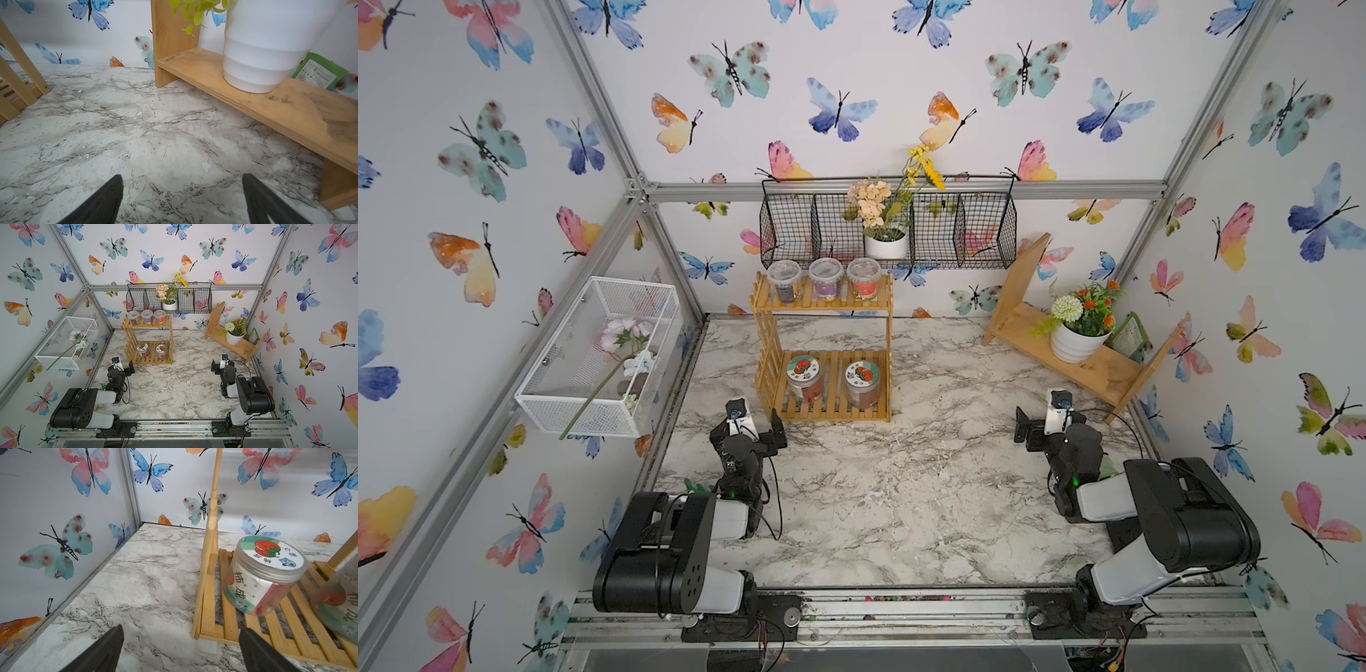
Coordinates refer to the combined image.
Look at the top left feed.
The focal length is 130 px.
Relative to my gripper, is the white pot at pixel (x=271, y=48) on the left or the right?
right
How big a vertical shift, in the gripper's frame, aims the gripper at the white pot at pixel (x=271, y=48) (cm)? Round it.
8 cm up
Work out how far the white pot at pixel (x=271, y=48) is from the camera's viewpoint. In cm, please. Round it.
roughly 16 cm
